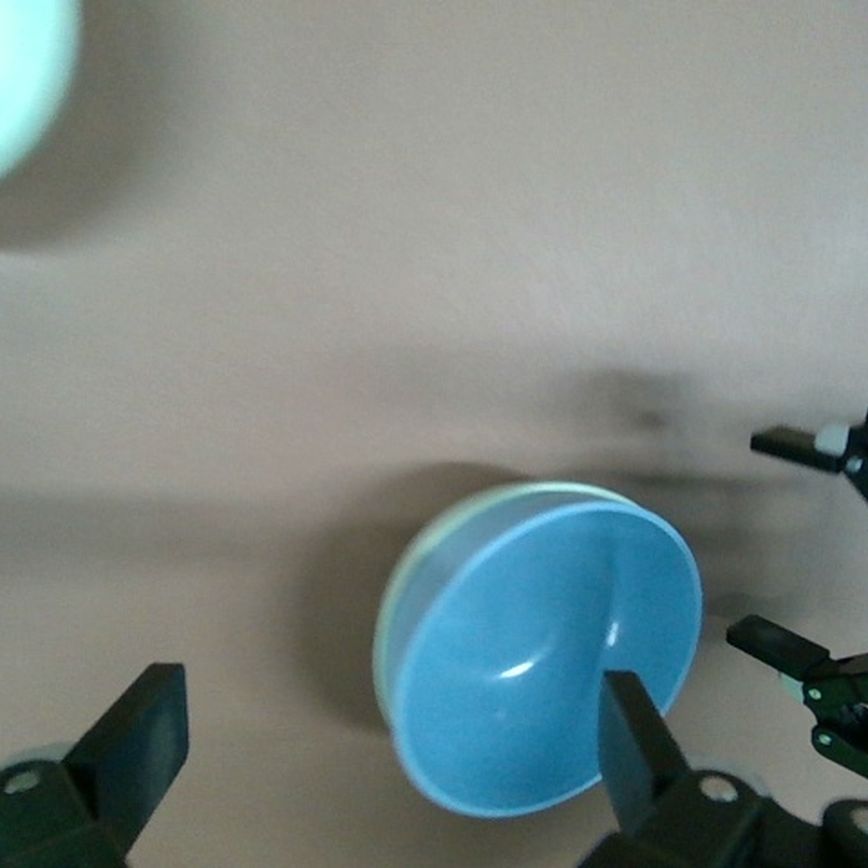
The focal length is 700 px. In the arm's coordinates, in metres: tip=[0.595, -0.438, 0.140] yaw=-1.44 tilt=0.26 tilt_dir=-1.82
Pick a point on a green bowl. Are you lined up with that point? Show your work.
Green bowl: pixel (389, 624)
Where the gripper would land: (334, 531)
Gap right in the image: about 0.013 m
Gap up in the image: about -0.019 m
Image right, in the arm's axes = (cos(yaw), sin(yaw)) = (cos(-1.44), sin(-1.44)) = (0.130, -0.991)
Image up, in the arm's axes = (-sin(yaw), cos(yaw)) = (0.991, 0.130)
Move = gap right * image right + gap up * image up = 0.013 * (0.130, -0.991) + (-0.019) * (0.991, 0.130) = (-0.017, -0.015) m
New position = tip + move = (0.595, -0.438) + (-0.017, -0.015) = (0.578, -0.453) m
Distance to move = sqrt((-0.017)^2 + (-0.015)^2) = 0.023 m
Lined up (within 0.02 m)? 0.023 >= 0.02, so no
